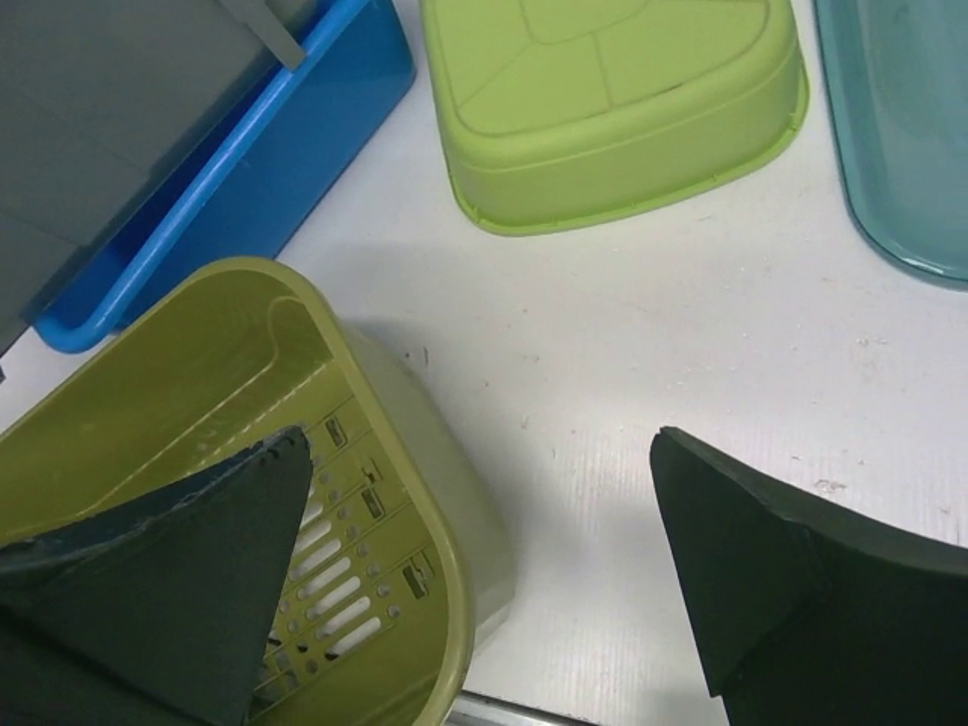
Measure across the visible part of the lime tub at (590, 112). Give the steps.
Physical size ≈ 25.3 cm
Edges: (439, 117), (802, 117)
Size in the image = 802 - 439 = 363 px
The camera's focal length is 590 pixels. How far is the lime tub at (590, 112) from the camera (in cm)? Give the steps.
Distance from the camera = focal length * physical size / size in the image = 590 * 25.3 / 363 = 41.1 cm
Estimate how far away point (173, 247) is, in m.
0.423
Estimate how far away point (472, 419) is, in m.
0.442
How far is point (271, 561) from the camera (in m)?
0.121
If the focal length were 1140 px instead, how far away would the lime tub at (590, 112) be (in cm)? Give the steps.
Distance from the camera = focal length * physical size / size in the image = 1140 * 25.3 / 363 = 79.5 cm
